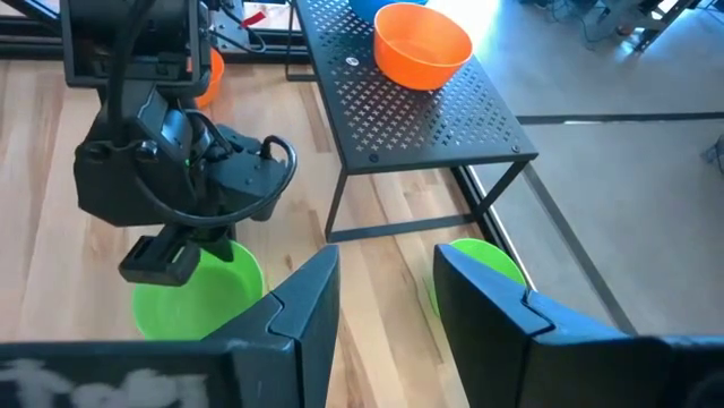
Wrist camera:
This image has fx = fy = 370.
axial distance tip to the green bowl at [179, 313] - 22 centimetres
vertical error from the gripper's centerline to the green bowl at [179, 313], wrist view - 19 centimetres down
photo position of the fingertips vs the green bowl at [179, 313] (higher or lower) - Higher
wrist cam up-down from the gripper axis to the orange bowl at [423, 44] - 8 centimetres up
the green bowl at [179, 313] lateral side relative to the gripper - Left
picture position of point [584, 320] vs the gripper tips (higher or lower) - Lower
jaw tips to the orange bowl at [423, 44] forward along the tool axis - 41 centimetres
